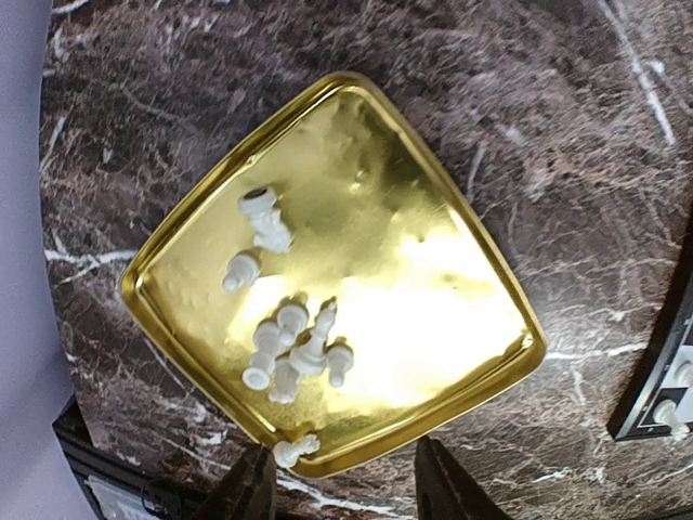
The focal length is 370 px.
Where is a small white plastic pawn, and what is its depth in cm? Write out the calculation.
Pixel: (244, 268)
Edges: (225, 288), (254, 259)
Apparent size = sqrt((254 - 225)^2 + (288 - 259)^2) = 41 px
True size: about 2.0 cm
Distance from the camera = focal length * true size / apparent size = 370 * 2.0 / 41 = 18.0 cm
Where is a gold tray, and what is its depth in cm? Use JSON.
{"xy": [436, 319], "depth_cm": 18.0}
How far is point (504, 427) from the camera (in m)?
0.20
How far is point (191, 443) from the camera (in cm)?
23.9
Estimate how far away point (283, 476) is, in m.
0.24
